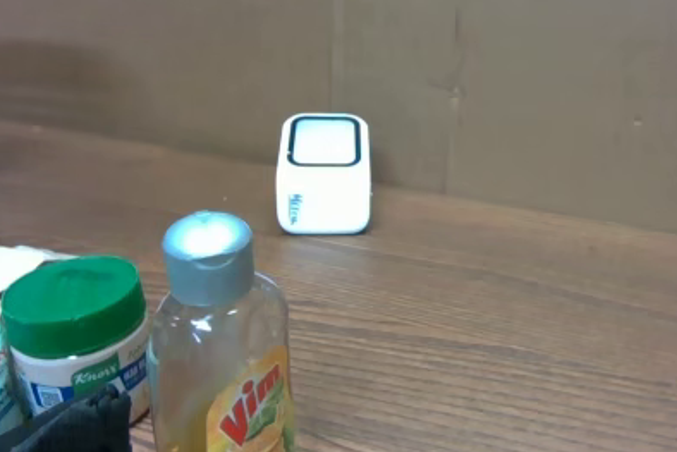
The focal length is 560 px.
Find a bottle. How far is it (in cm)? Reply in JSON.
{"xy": [219, 361], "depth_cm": 21.2}
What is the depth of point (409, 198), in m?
0.640
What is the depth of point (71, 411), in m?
0.081
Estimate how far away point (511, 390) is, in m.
0.366
